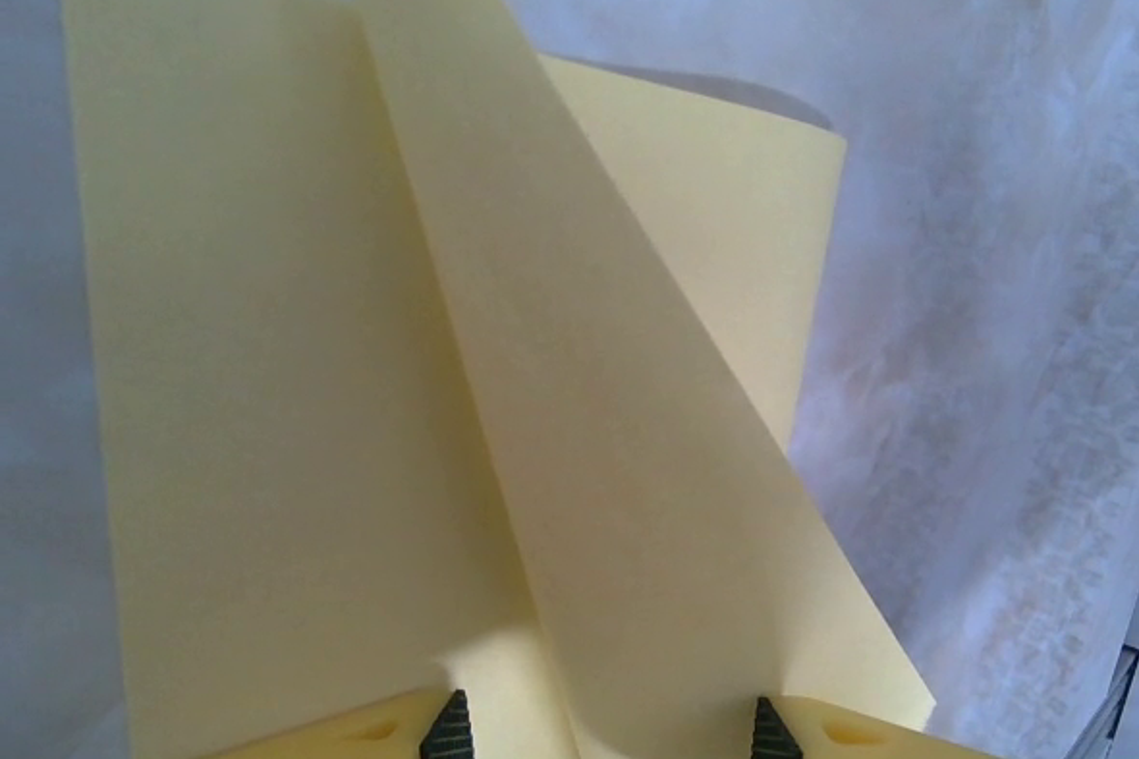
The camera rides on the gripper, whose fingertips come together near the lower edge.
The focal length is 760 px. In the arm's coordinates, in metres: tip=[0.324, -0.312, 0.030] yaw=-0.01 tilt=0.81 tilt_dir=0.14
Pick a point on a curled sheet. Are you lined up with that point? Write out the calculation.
Curled sheet: at (607, 557)
Spot straight below the gripper: (592, 716)
Gap right in the image ≈ 0.001 m
Gap up in the image ≈ 0.024 m
Image right, in the arm's axes = (cos(yaw), sin(yaw)) = (cos(-0.01), sin(-0.01)) = (1.000, -0.010)
Image up, in the arm's axes = (-sin(yaw), cos(yaw)) = (0.010, 1.000)
Move = gap right × image right + gap up × image up = 0.001 × (1.000, -0.010) + 0.024 × (0.010, 1.000) = (0.001, 0.024) m
New position = tip + move = (0.324, -0.312) + (0.001, 0.024) = (0.325, -0.288) m
Distance to move = √(0.001² + 0.024²) = 0.024 m
Lined up (within 0.02 m)? 0.024 ≥ 0.02, so no
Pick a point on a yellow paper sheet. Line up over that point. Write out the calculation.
Yellow paper sheet: at (692, 582)
Spot straight below the gripper: (592, 716)
Gap right in the image ≈ 0.010 m
Gap up in the image ≈ 0.019 m
Image right, in the arm's axes = (cos(yaw), sin(yaw)) = (cos(-0.01), sin(-0.01)) = (1.000, -0.010)
Image up, in the arm's axes = (-sin(yaw), cos(yaw)) = (0.010, 1.000)
Move = gap right × image right + gap up × image up = 0.010 × (1.000, -0.010) + 0.019 × (0.010, 1.000) = (0.010, 0.019) m
New position = tip + move = (0.324, -0.312) + (0.010, 0.019) = (0.334, -0.293) m
Distance to move = √(0.010² + 0.019²) = 0.021 m
Lined up already (within 0.02 m)? 0.021 ≥ 0.02, so no
